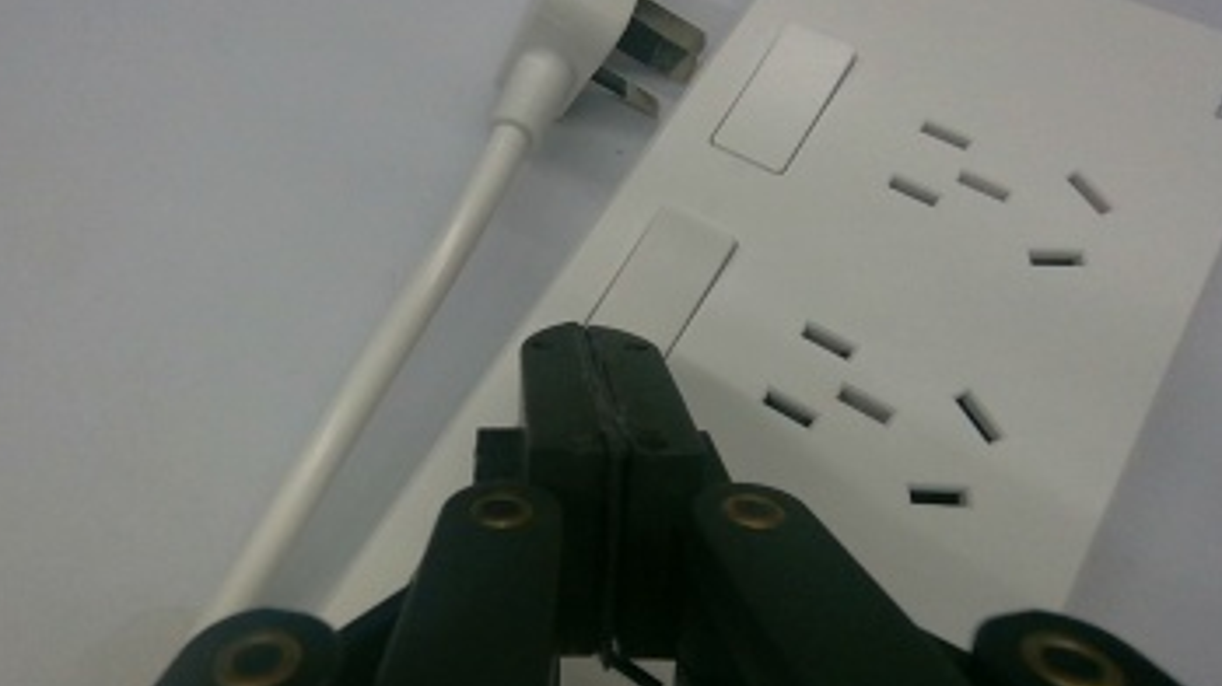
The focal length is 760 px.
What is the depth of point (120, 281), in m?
0.17
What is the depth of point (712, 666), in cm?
6.7
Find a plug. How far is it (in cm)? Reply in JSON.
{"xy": [593, 19], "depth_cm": 13.5}
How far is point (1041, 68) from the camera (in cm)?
12.8
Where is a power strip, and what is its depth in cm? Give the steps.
Pixel: (901, 246)
Edge pixels: (613, 207), (1091, 538)
Size in the image = √((1091 − 613)² + (538 − 207)²) = 581 px
True size ≈ 8.3 cm
Distance from the camera = focal length × true size / size in the image = 760 × 8.3 / 581 = 10.9 cm
